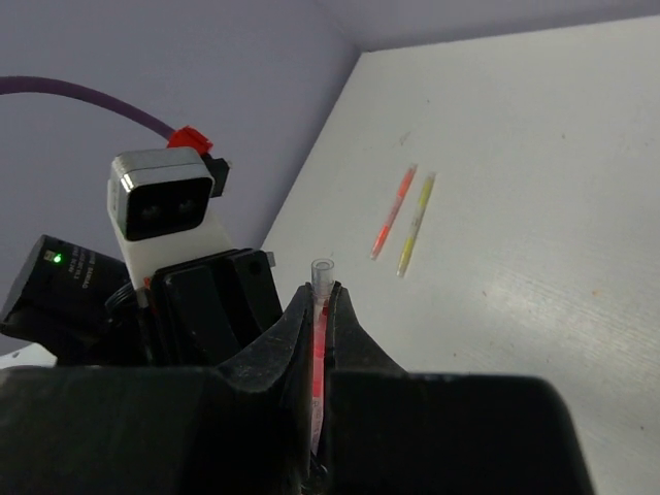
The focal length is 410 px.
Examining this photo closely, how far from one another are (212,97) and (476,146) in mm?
478

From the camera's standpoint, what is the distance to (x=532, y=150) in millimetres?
469

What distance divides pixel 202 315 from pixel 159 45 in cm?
63.7

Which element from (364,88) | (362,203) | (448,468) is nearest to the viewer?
(448,468)

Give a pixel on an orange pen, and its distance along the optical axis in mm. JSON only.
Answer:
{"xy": [393, 211], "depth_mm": 597}

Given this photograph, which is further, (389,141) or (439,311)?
(389,141)

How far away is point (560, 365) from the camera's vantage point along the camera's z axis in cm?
36.8

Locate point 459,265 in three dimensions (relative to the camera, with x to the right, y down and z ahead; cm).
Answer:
(14.5, 2.4, 48.4)

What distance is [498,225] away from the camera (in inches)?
18.36

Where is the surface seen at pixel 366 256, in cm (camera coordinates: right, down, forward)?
(4.2, 1.6, 60.5)

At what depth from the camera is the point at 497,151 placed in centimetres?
50.4

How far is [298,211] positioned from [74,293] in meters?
0.563

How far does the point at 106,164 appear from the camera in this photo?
2.204ft

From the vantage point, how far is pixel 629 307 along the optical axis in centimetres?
34.6

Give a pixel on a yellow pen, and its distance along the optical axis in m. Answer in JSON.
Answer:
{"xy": [416, 225], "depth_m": 0.555}

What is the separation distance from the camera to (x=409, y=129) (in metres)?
0.640

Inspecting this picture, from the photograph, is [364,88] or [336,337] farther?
[364,88]

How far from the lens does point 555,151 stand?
448mm

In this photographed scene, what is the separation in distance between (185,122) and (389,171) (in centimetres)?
37.7
